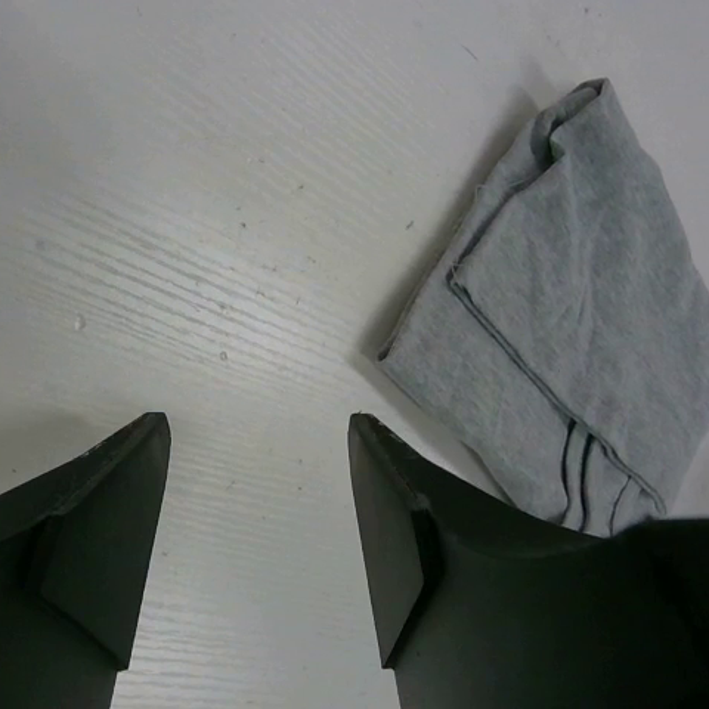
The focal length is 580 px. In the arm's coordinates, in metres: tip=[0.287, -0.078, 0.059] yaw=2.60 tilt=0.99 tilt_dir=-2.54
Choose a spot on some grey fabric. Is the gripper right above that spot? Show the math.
Grey fabric: pixel (562, 340)
Where the gripper would land: (179, 411)
Offset right in the picture ≈ 0.187 m
Offset up in the picture ≈ 0.025 m
Picture right, in the arm's axes = (cos(yaw), sin(yaw)) = (cos(2.60), sin(2.60)) = (-0.857, 0.516)
Picture up, in the arm's axes = (-sin(yaw), cos(yaw)) = (-0.516, -0.857)
Move = offset right × picture right + offset up × picture up = 0.187 × (-0.857, 0.516) + 0.025 × (-0.516, -0.857) = (-0.173, 0.075) m
New position = tip + move = (0.287, -0.078) + (-0.173, 0.075) = (0.114, -0.003) m
Distance to move = √((-0.173)² + 0.075²) = 0.189 m
Lined up (within 0.02 m)? 0.189 ≥ 0.02, so no
